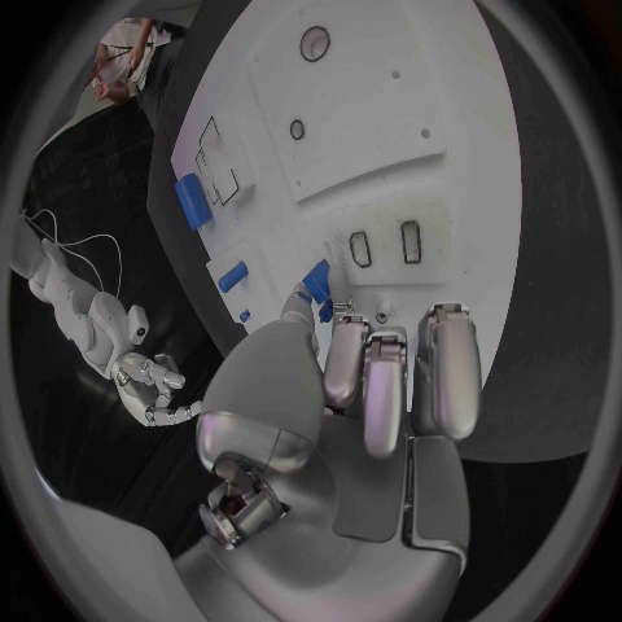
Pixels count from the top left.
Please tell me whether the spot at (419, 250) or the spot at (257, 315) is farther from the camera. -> The spot at (257, 315)
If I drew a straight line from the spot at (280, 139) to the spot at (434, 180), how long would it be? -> 10.8 centimetres
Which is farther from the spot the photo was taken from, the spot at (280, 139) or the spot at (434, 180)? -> The spot at (280, 139)
